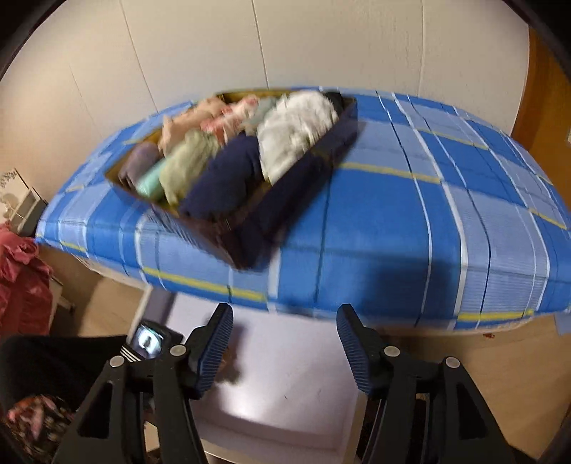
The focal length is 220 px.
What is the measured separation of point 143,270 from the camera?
234 millimetres

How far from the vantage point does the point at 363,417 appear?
0.237 m

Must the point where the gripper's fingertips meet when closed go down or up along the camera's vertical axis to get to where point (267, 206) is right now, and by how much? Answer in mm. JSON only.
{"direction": "up", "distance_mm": 68}

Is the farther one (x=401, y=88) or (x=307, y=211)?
(x=401, y=88)

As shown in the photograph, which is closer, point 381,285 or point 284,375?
point 381,285

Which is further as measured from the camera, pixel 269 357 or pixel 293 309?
pixel 269 357

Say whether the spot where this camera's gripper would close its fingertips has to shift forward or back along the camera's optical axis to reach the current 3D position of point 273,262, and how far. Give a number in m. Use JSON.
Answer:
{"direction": "forward", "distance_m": 0.061}

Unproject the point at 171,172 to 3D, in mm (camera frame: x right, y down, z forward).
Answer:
(-112, -75, 186)

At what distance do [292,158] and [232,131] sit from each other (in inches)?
4.73

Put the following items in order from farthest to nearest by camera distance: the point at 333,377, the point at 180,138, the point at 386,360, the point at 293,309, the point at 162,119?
the point at 162,119 > the point at 333,377 > the point at 180,138 > the point at 293,309 > the point at 386,360

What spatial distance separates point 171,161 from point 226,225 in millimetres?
123

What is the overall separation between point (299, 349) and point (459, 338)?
0.493 meters

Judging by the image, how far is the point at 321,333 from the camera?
389 mm

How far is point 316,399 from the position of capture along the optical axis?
0.320 metres

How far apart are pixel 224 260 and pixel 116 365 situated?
0.404 feet

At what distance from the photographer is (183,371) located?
68 millimetres

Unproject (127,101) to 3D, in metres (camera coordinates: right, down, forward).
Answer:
(-0.565, -0.534, 0.501)

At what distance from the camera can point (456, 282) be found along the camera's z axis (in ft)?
0.500

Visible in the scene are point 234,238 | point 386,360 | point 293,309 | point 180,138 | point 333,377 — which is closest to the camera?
point 386,360

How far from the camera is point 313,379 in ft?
1.121

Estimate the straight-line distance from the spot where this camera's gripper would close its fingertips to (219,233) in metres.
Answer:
0.062

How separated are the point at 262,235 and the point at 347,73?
1.680ft

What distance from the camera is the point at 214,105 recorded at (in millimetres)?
307

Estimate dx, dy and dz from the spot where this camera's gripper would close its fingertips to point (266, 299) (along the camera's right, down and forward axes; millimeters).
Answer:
(-17, 9, 65)

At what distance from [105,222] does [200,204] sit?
0.219 m

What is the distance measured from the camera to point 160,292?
0.430 meters

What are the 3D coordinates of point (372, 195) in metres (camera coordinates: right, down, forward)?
(0.087, -0.053, 0.200)
